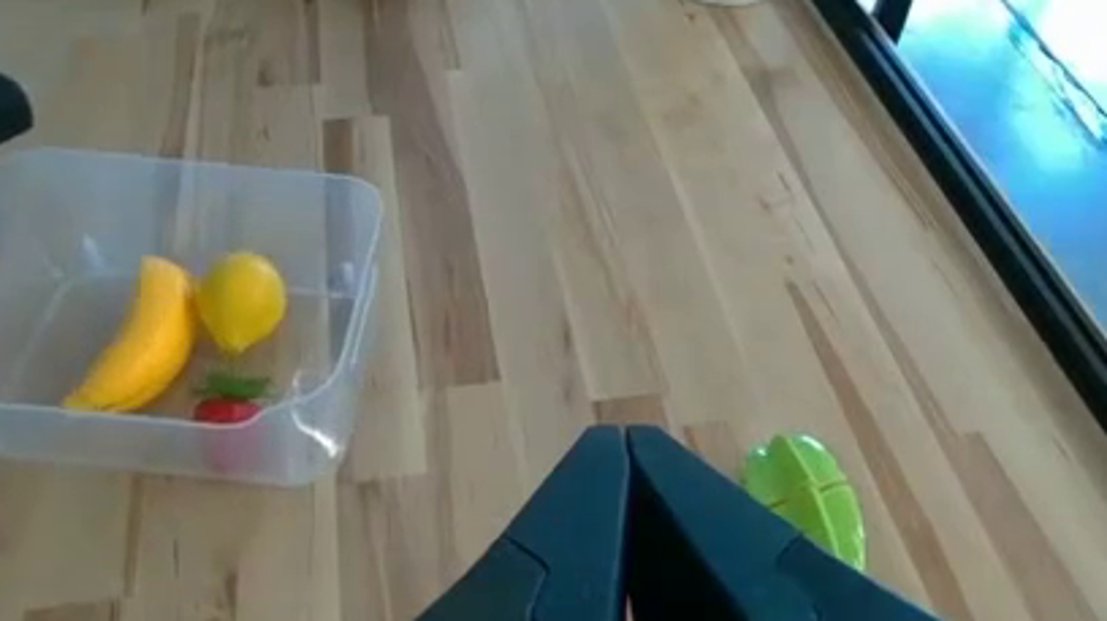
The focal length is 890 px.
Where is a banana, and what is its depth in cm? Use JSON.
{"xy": [137, 367], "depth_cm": 42.2}
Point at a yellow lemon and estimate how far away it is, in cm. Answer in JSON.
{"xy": [240, 299], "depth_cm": 44.2}
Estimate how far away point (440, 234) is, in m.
0.53
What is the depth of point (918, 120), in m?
0.62
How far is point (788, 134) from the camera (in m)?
0.62
